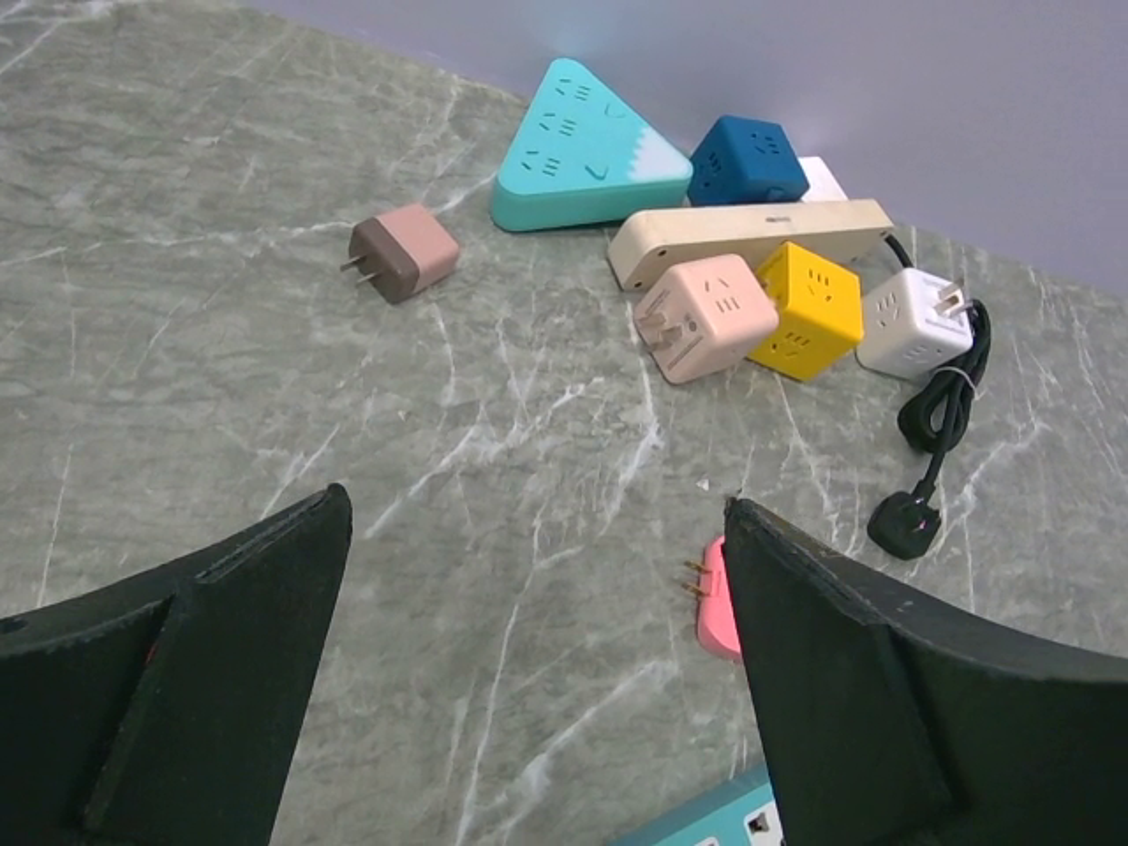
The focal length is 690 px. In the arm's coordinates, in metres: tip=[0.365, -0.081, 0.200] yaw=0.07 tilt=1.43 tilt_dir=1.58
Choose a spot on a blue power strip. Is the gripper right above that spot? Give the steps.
Blue power strip: at (734, 815)
Spot straight below the gripper: (380, 667)
Error right in the picture ≈ 0.155 m
Error up in the picture ≈ -0.054 m
Picture right, in the arm's axes = (cos(yaw), sin(yaw)) = (cos(0.07), sin(0.07)) = (0.998, 0.070)
Picture up, in the arm's axes = (-sin(yaw), cos(yaw)) = (-0.070, 0.998)
Move = error right × picture right + error up × picture up = 0.155 × (0.998, 0.070) + (-0.054) × (-0.070, 0.998) = (0.158, -0.043) m
Goal = tip + move = (0.365, -0.081) + (0.158, -0.043) = (0.523, -0.124) m
Length of the move = √(0.158² + (-0.043)²) = 0.164 m
Lined up (within 0.02 m)? 0.164 ≥ 0.02, so no
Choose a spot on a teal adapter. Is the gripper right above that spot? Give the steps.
Teal adapter: at (586, 159)
Spot straight below the gripper: (380, 667)
Error right in the picture ≈ 0.076 m
Error up in the picture ≈ 0.305 m
Picture right, in the arm's axes = (cos(yaw), sin(yaw)) = (cos(0.07), sin(0.07)) = (0.998, 0.070)
Picture up, in the arm's axes = (-sin(yaw), cos(yaw)) = (-0.070, 0.998)
Move = error right × picture right + error up × picture up = 0.076 × (0.998, 0.070) + 0.305 × (-0.070, 0.998) = (0.054, 0.310) m
Goal = tip + move = (0.365, -0.081) + (0.054, 0.310) = (0.419, 0.229) m
Length of the move = √(0.054² + 0.310²) = 0.315 m
Lined up (within 0.02 m)? 0.315 ≥ 0.02, so no
